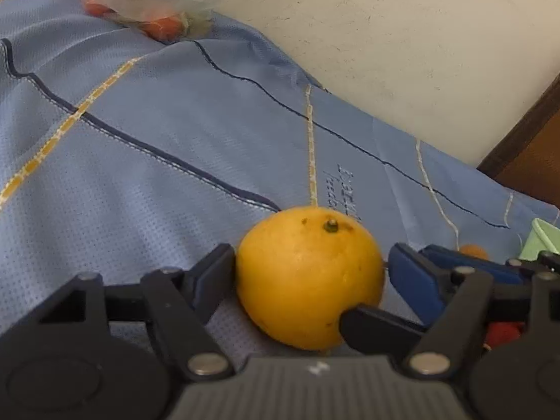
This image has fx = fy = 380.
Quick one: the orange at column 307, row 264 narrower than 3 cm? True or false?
False.
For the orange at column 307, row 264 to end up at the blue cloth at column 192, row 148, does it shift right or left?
Left.
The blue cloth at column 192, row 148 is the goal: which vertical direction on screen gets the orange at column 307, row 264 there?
Up.
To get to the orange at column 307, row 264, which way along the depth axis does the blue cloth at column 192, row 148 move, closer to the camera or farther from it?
Closer.
